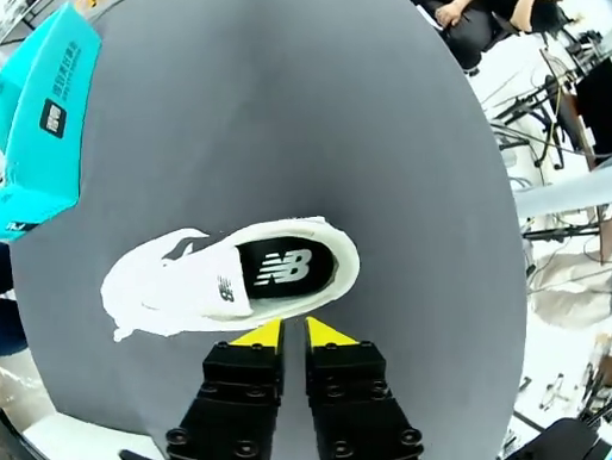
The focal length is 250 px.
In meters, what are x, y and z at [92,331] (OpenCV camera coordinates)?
(-0.320, 0.159, 0.253)

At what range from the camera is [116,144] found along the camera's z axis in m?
0.278

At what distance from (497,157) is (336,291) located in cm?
36.1

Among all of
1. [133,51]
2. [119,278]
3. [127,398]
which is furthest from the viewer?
[133,51]

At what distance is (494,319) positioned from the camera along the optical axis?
0.972ft

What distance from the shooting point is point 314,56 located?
306 millimetres

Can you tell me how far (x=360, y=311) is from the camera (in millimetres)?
284

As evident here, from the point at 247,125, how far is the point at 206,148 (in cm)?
5.9

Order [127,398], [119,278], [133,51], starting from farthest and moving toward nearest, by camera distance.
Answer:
1. [133,51]
2. [127,398]
3. [119,278]

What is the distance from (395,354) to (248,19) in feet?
1.830

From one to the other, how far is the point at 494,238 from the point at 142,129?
1.784 feet

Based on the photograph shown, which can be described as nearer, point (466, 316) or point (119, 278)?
point (119, 278)

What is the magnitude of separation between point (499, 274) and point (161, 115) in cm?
55.5

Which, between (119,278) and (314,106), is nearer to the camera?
(119,278)

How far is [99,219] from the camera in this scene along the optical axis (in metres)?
0.268

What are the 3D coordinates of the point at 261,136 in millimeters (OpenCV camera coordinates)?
(-54, -115, 292)

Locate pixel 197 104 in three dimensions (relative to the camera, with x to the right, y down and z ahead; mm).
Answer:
(-148, -171, 290)

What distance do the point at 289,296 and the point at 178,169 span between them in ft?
0.677

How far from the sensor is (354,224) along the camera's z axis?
0.954 ft

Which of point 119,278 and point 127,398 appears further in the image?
point 127,398

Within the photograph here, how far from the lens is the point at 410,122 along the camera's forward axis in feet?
1.007

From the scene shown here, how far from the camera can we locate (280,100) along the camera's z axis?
0.975 feet

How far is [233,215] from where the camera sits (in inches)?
11.12
